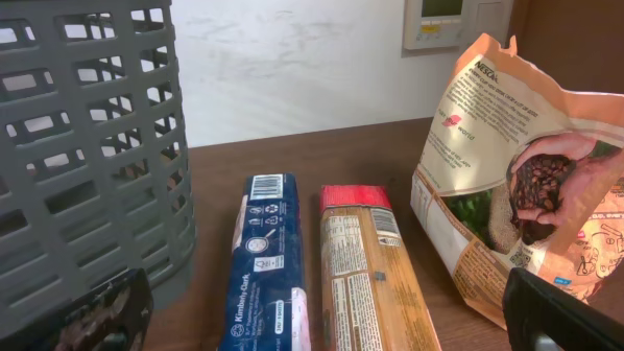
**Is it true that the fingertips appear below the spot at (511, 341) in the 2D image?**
no

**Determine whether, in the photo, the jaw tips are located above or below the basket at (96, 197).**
below

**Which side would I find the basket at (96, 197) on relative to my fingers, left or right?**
left

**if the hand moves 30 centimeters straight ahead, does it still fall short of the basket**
no

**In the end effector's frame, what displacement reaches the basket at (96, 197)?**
left by 15.0 centimeters, then down by 3.9 centimeters, then forward by 11.2 centimeters

